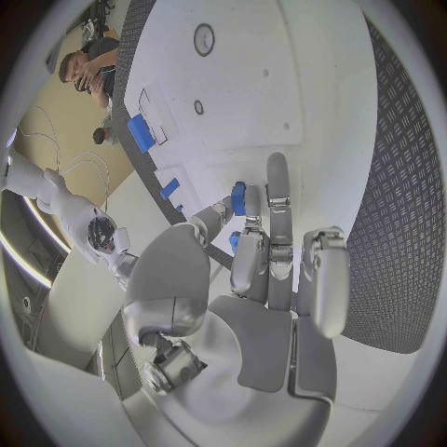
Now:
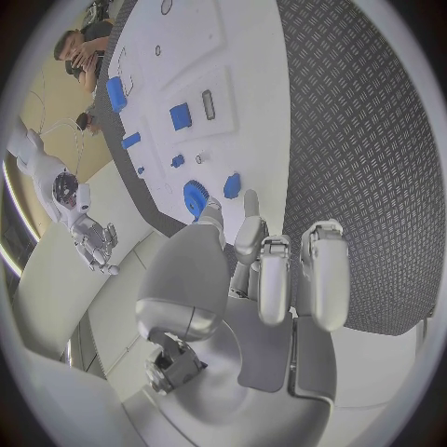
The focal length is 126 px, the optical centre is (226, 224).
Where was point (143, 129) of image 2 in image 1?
[181, 176]
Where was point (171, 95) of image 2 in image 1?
[220, 162]
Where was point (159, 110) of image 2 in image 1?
[204, 170]
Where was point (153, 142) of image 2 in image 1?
[194, 190]
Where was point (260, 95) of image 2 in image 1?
[326, 204]
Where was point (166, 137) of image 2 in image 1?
[212, 194]
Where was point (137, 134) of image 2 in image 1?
[174, 180]
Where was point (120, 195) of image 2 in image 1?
[146, 202]
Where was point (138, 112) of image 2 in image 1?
[172, 156]
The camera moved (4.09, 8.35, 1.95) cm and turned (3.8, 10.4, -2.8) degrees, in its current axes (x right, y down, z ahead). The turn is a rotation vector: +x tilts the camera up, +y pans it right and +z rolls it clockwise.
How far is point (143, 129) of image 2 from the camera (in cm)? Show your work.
Same point in image 1: (181, 176)
Lens distortion: too large to triangulate
Depth by eye: about 17.6 cm
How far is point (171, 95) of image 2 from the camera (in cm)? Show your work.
Same point in image 1: (220, 162)
Lens distortion: too large to triangulate
Depth by eye: about 12.1 cm
